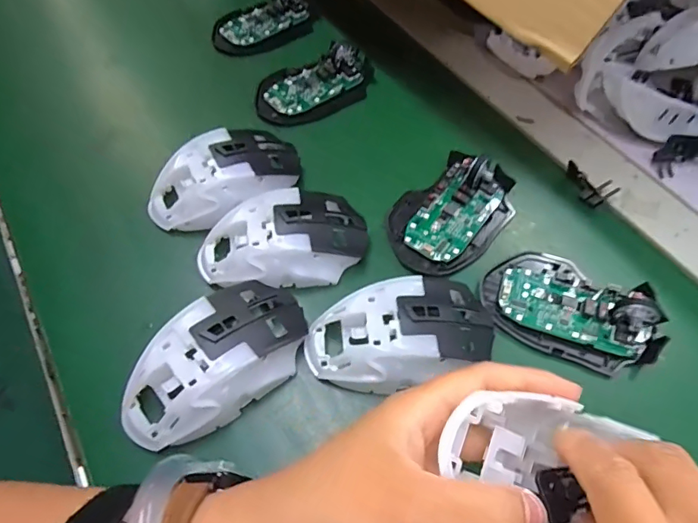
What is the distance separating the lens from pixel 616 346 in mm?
286

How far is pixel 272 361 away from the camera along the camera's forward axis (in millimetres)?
275

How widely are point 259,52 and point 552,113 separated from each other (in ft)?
0.939

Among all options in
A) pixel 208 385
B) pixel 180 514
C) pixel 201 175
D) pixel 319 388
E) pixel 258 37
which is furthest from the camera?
pixel 258 37

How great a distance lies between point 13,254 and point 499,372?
0.335m

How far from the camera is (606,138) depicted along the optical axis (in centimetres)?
39.1

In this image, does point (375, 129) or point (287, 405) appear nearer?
point (287, 405)

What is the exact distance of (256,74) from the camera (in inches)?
17.60

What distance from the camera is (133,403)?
268mm

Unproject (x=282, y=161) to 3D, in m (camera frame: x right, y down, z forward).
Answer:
(-0.050, -0.077, 0.359)

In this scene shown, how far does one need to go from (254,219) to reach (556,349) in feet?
0.702

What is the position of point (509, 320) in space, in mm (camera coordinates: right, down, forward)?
(105, 38, 298)

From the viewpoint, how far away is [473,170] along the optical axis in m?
0.341

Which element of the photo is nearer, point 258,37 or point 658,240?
point 658,240

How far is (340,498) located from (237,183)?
239 mm

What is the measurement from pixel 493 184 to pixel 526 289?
91 millimetres

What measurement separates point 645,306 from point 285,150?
0.905 ft

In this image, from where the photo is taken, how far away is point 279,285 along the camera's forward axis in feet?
1.030

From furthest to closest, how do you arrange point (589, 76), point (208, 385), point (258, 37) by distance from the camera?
point (258, 37)
point (589, 76)
point (208, 385)

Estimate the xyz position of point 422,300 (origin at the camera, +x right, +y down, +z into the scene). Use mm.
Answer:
(44, 23, 276)

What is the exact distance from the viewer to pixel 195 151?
34.3cm

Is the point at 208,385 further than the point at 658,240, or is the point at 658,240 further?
the point at 658,240

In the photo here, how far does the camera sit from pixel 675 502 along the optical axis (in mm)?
138
